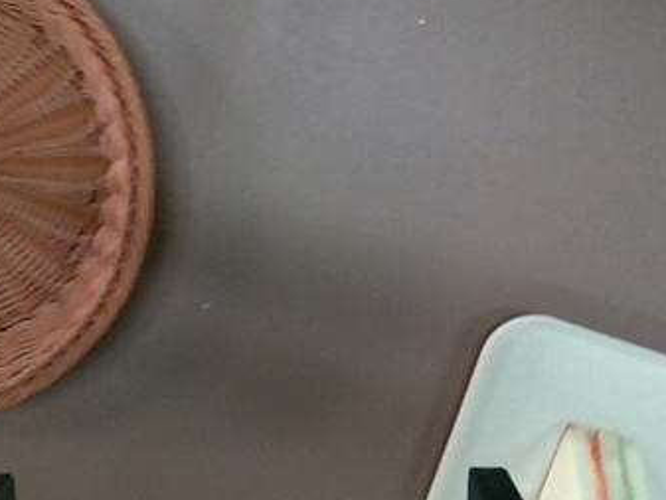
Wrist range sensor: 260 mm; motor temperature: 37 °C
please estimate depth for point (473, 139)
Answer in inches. Somewhere near 18.8 inches.
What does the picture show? It shows a woven basket and a pale tray holding what looks like a sandwich, both partly in view on a plain grey surface.
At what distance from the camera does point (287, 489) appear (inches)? It's 20.0 inches away.
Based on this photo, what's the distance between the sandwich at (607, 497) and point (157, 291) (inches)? I'd say 12.4 inches.
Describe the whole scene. A round, orange-brown woven basket is cut off by the left edge of a plain grey surface. At the lower right is part of a white tray with a layered, sandwich-like wedge on it. Dark gripper tips show along the bottom edge.
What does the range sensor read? The wrist range sensor reads 260 mm.
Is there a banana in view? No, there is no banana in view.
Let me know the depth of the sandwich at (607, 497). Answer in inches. The depth is 19.9 inches.
